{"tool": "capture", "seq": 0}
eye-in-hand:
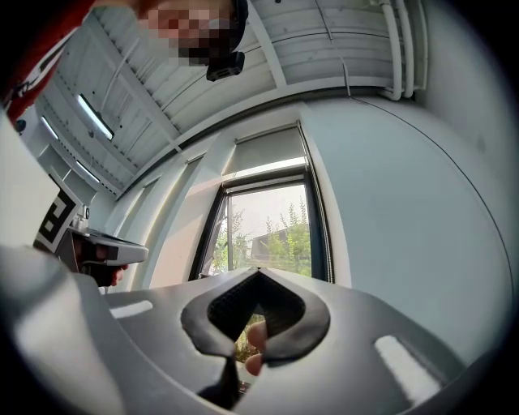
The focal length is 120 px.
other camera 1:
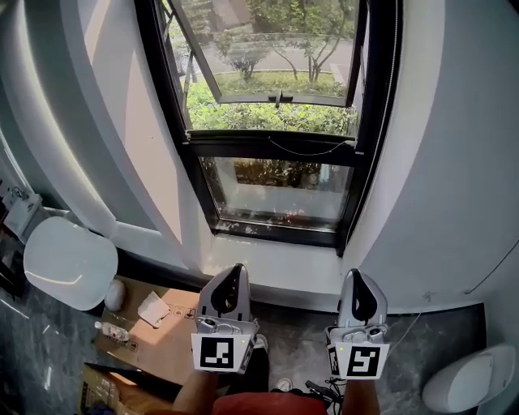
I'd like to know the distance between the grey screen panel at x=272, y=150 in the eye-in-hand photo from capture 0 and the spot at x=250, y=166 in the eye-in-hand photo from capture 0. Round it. 25cm
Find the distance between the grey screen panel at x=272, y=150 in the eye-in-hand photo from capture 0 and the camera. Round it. 101cm
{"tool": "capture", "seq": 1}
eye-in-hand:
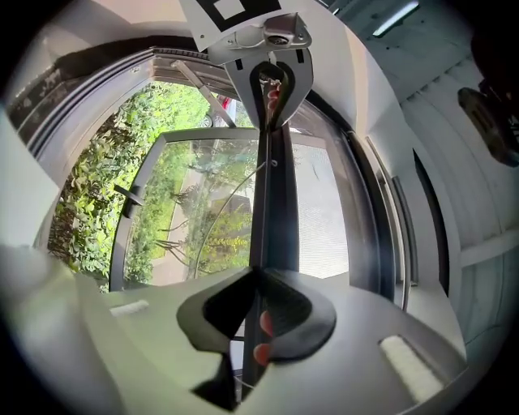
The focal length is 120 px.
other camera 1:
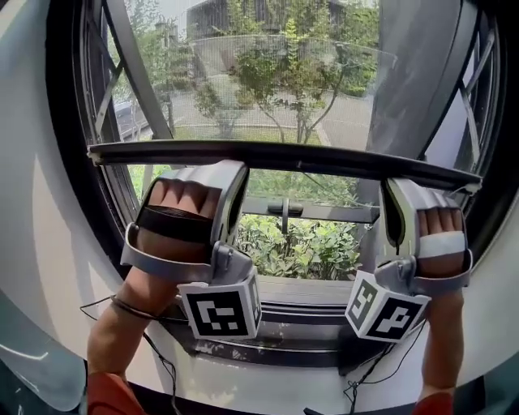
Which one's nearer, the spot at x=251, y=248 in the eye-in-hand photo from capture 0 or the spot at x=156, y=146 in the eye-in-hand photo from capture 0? the spot at x=251, y=248 in the eye-in-hand photo from capture 0
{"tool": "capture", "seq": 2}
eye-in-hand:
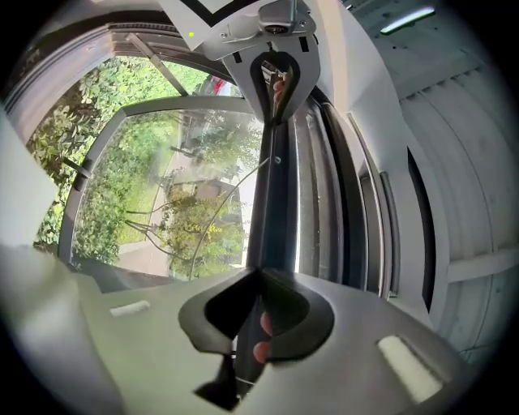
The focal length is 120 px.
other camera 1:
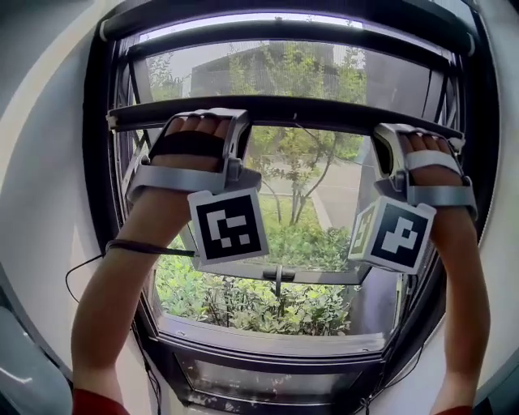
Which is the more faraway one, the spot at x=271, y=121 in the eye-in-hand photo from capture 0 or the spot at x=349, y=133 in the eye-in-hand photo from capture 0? the spot at x=271, y=121 in the eye-in-hand photo from capture 0
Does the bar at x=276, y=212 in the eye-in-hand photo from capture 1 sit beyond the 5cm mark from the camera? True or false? true
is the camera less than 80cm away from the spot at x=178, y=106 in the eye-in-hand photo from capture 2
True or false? true
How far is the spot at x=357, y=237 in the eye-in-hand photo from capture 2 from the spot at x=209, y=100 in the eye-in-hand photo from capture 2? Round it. 57cm
